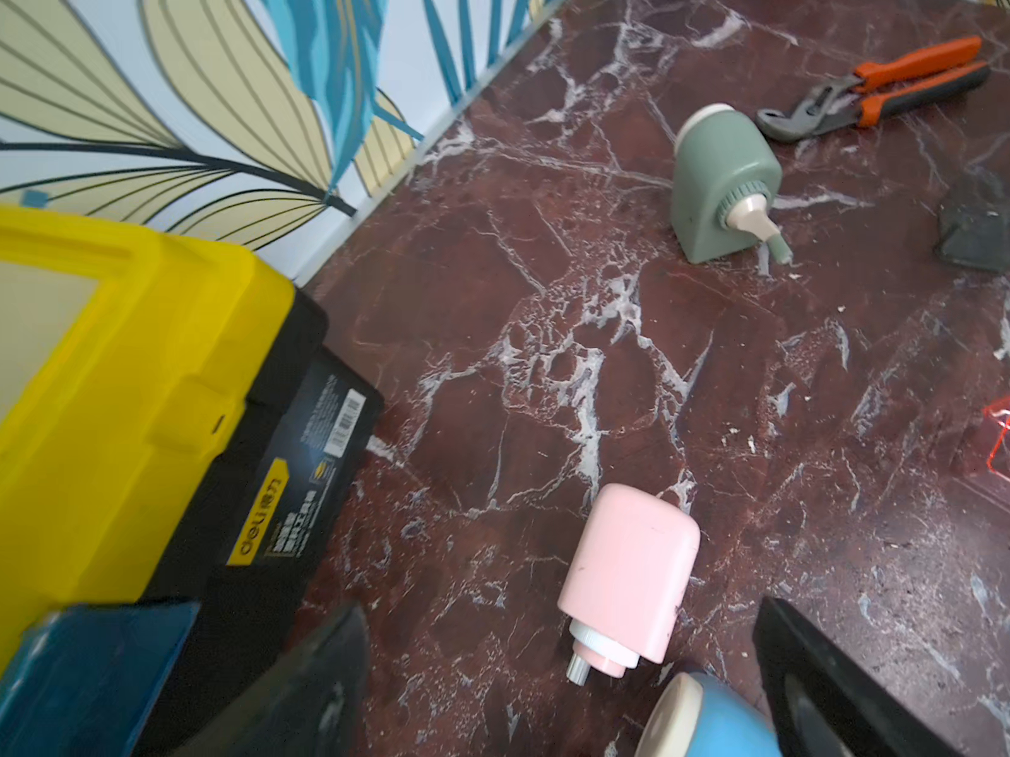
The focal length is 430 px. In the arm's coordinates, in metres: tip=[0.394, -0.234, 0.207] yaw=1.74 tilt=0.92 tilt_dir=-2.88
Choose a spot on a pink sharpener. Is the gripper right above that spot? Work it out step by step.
Pink sharpener: pixel (631, 578)
Going straight down, the gripper lands at: (593, 601)
Gap right in the image ≈ 0.018 m
Gap up in the image ≈ 0.009 m
Image right, in the arm's axes = (cos(yaw), sin(yaw)) = (cos(1.74), sin(1.74)) = (-0.168, 0.986)
Image up, in the arm's axes = (-sin(yaw), cos(yaw)) = (-0.986, -0.168)
Move = gap right * image right + gap up * image up = 0.018 * (-0.168, 0.986) + 0.009 * (-0.986, -0.168) = (-0.012, 0.016) m
New position = tip + move = (0.394, -0.234) + (-0.012, 0.016) = (0.382, -0.218) m
Length of the move = sqrt((-0.012)^2 + 0.016^2) = 0.02000 m
Lined up (within 0.02 m)? 0.02000 >= 0.02, so no
